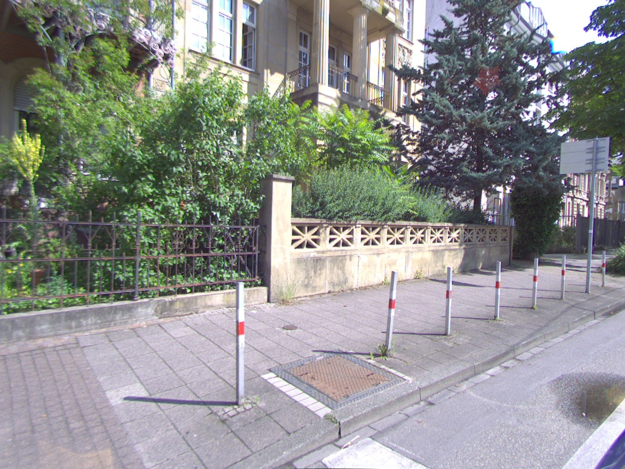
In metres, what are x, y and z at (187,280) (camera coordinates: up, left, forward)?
(-0.65, 1.84, 5.83)

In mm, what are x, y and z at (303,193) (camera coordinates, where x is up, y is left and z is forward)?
(821, 179, 8009)

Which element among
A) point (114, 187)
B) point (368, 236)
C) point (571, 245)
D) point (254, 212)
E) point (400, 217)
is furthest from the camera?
point (571, 245)

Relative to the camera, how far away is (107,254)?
5.55 metres

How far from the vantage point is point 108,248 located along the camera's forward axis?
5.50 m

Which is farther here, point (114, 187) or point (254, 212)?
point (254, 212)

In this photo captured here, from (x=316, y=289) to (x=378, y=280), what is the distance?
185 centimetres

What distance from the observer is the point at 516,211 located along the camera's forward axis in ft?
52.5

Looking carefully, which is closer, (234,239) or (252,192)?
(234,239)

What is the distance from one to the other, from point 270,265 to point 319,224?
1308mm

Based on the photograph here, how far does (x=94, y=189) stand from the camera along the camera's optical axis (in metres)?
6.46

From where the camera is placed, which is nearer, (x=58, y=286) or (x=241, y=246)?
(x=58, y=286)

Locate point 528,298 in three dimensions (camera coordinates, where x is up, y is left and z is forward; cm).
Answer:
(-123, -429, 750)

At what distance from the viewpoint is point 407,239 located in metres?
9.20

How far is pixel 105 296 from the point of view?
5.10m

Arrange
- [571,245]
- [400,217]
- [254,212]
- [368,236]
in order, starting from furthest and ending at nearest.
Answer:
[571,245], [400,217], [368,236], [254,212]

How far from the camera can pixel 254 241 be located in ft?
21.8

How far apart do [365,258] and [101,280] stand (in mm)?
4837

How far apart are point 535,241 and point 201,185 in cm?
1417

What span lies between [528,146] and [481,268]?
3.81 meters

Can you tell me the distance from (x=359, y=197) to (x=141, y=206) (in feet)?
14.3

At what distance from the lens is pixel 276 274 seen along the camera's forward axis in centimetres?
652

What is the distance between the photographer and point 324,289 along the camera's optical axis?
7.34m
